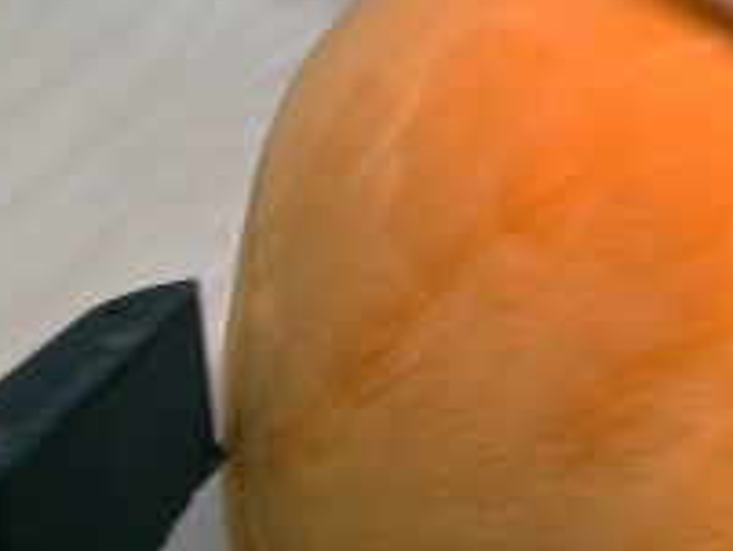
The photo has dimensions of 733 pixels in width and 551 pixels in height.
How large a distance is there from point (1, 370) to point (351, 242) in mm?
136

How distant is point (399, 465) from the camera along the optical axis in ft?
0.241

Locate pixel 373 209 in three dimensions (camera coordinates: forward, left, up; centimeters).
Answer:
(7.9, -0.1, 0.7)

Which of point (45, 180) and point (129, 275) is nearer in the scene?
point (129, 275)

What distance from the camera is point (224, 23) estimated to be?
28.7cm

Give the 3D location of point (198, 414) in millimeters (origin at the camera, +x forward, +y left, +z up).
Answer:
(85, 17, -14)

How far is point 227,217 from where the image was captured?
22.1 cm

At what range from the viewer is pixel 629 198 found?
70 millimetres

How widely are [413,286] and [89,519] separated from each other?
3.3cm

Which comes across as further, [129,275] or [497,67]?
[129,275]

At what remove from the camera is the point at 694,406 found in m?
0.066

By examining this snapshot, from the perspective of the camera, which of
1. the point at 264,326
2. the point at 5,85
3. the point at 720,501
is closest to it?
the point at 720,501

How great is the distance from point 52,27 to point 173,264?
0.124 meters

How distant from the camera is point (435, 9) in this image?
0.277 ft

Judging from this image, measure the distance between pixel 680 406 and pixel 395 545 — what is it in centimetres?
2.9

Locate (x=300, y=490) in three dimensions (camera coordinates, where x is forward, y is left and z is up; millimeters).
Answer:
(81, 6, -21)

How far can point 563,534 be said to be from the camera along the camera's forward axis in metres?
0.067

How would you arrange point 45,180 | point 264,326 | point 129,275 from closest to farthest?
point 264,326 → point 129,275 → point 45,180

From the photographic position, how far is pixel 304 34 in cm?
28.3

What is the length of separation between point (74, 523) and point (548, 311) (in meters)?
0.042

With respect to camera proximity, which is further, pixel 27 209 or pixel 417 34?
pixel 27 209

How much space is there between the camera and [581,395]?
0.067 metres

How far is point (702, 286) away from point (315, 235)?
39mm
